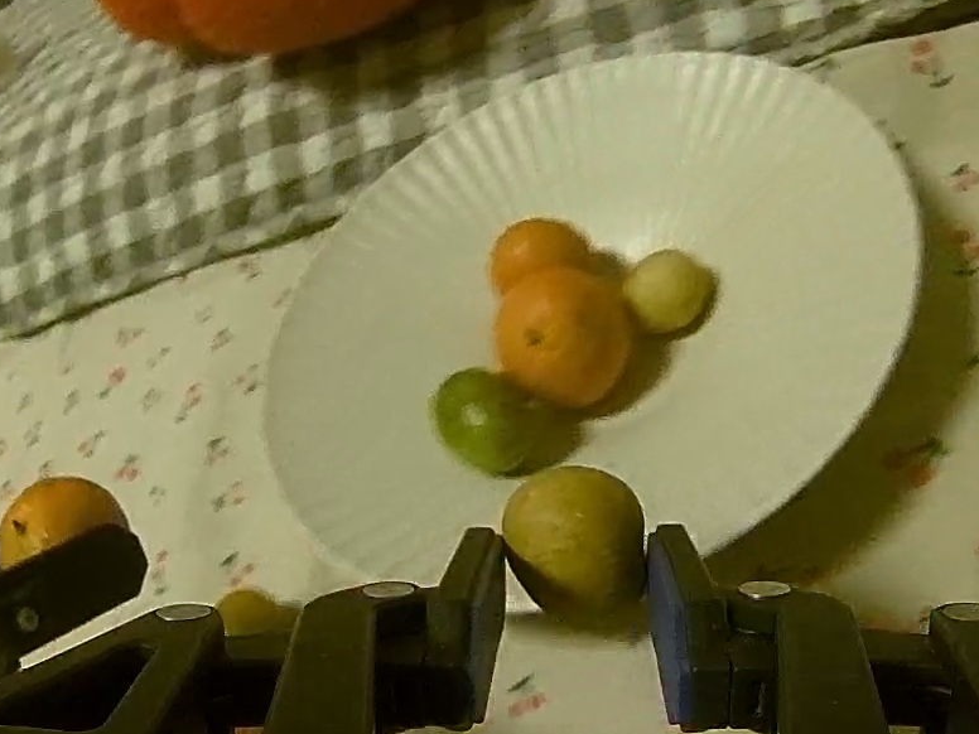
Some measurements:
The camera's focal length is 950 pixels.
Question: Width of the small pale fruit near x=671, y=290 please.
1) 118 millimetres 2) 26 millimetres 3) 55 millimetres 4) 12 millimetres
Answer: 2) 26 millimetres

